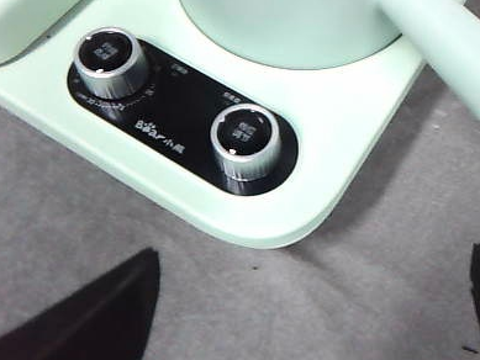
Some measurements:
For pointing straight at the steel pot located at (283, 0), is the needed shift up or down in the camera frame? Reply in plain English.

Nudge it up.

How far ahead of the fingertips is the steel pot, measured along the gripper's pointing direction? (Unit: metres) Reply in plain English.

I'd say 0.16 m.

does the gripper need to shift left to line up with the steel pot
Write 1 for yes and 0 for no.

1

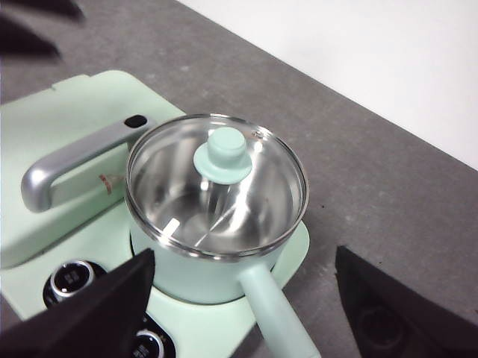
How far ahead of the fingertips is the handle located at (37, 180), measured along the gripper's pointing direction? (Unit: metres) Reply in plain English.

I'd say 0.16 m.

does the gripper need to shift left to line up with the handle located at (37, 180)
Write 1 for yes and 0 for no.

1

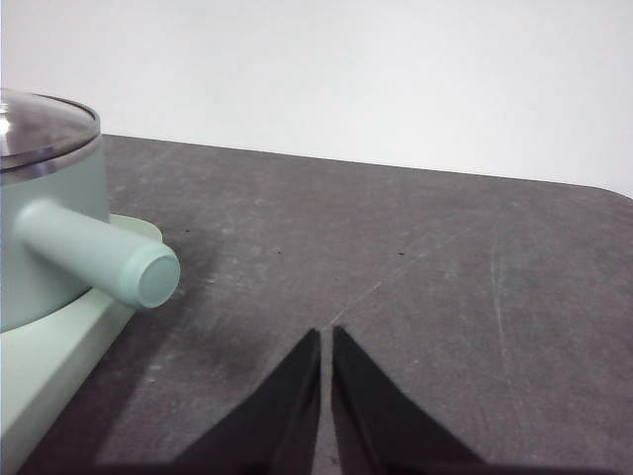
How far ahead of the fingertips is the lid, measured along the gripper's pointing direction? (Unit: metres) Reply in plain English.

I'd say 0.19 m.

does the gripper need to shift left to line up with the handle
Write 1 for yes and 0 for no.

1

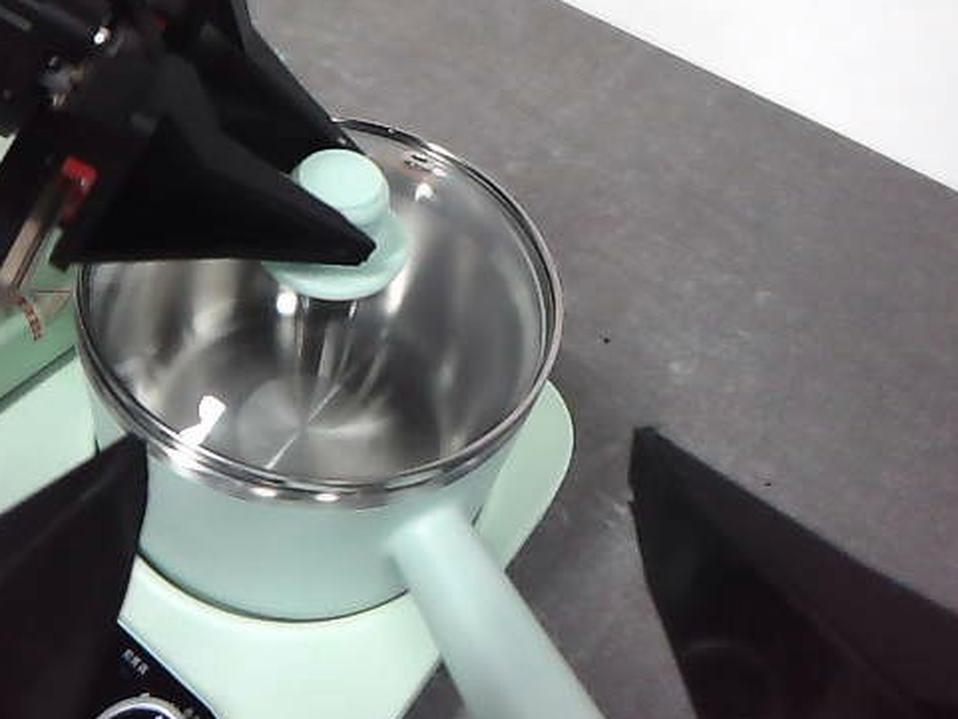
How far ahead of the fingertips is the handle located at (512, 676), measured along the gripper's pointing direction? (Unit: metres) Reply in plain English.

I'd say 0.08 m.

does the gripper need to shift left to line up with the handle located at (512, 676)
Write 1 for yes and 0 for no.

0

